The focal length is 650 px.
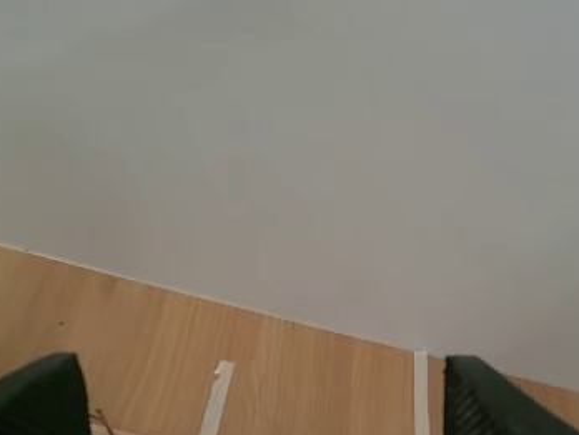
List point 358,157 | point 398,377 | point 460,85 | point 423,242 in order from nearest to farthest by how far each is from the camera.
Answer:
point 460,85 < point 358,157 < point 423,242 < point 398,377

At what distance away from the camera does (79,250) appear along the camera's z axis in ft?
1.789

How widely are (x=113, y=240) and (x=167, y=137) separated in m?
0.117

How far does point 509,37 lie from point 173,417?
345mm

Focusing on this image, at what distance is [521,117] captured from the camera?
412 millimetres

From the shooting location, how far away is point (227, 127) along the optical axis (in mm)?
450

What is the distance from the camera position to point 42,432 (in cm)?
10.3

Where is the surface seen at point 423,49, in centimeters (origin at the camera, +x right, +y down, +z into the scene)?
(8.3, -10.4, 39.3)

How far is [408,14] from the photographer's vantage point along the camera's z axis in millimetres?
381

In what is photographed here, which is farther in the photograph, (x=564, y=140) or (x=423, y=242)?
(x=423, y=242)

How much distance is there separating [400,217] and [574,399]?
25.1cm

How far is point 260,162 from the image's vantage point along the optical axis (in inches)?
18.28

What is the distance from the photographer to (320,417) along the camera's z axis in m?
0.496

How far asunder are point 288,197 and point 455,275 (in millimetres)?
147

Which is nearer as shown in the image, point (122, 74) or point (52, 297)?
point (122, 74)

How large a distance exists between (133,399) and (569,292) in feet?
1.128

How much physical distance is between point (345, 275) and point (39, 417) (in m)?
0.427

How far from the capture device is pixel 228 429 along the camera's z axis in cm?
47.4

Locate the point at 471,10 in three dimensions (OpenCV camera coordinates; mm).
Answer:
(108, -123, 374)

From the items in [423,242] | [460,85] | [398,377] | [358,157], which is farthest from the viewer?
[398,377]

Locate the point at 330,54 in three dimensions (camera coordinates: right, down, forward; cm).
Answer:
(2.6, -10.3, 40.5)

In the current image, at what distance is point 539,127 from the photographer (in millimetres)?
415

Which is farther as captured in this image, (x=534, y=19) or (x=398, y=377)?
(x=398, y=377)
